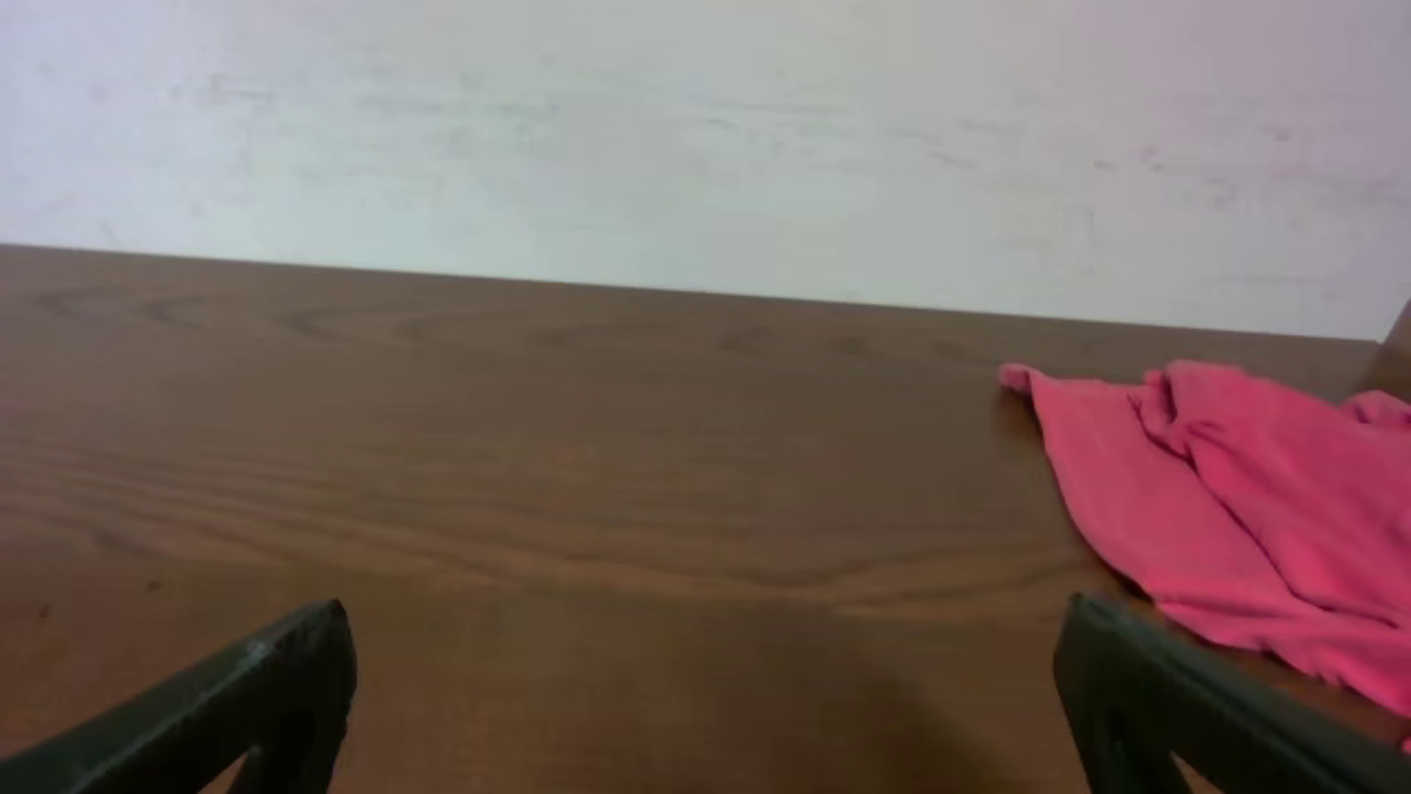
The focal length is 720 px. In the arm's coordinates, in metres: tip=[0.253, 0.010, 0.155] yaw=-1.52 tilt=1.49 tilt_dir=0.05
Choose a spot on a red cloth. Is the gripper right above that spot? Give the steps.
Red cloth: at (1237, 484)
Spot straight below the gripper: below the image
Gap right in the image ≈ 0.311 m
Gap up in the image ≈ 0.266 m
Image right, in the arm's axes = (cos(yaw), sin(yaw)) = (cos(-1.52), sin(-1.52)) = (0.051, -0.999)
Image up, in the arm's axes = (-sin(yaw), cos(yaw)) = (0.999, 0.051)
Move = gap right · image right + gap up · image up = 0.311 · (0.051, -0.999) + 0.266 · (0.999, 0.051) = (0.282, -0.297) m
Target = tip + move = (0.253, 0.010) + (0.282, -0.297) = (0.535, -0.287) m
Distance to move = √(0.282² + (-0.297)²) = 0.410 m
Lined up (within 0.02 m)? 0.410 ≥ 0.02, so no
